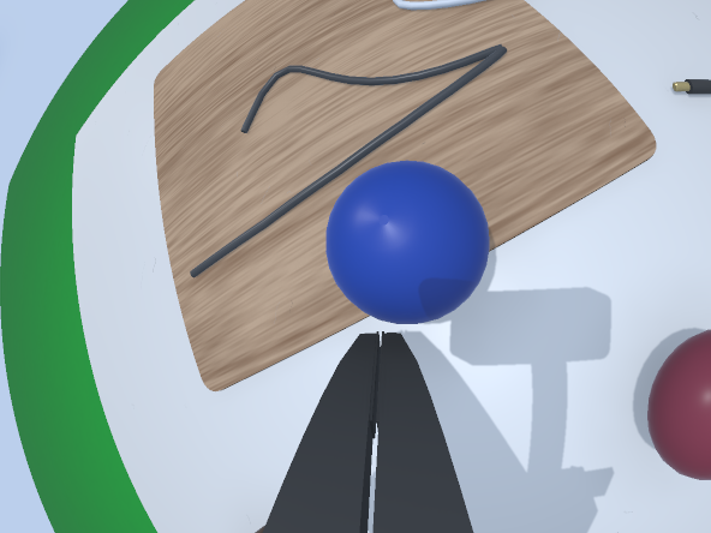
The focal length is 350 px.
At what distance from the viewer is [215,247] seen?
0.639 feet

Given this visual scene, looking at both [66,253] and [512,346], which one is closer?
[512,346]

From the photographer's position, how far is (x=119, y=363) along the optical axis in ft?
0.74

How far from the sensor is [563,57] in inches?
5.31

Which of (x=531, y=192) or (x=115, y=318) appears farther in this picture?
(x=115, y=318)

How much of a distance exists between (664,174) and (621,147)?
0.03m

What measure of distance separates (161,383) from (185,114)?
199 millimetres

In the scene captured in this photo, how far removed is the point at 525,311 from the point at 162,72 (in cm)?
36.4

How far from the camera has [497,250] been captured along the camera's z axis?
0.14m

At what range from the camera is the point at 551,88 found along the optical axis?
0.446 feet

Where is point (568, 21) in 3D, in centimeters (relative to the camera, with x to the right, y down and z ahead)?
(12.0, -14.6, 13.8)

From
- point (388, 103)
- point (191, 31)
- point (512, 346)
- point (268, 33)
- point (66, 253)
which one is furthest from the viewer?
point (66, 253)

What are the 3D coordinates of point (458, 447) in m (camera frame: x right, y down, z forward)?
(0.043, 0.080, 0.132)

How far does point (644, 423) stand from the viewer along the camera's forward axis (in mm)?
101

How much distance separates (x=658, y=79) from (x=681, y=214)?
0.264ft

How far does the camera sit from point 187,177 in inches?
8.52

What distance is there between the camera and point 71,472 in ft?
5.13
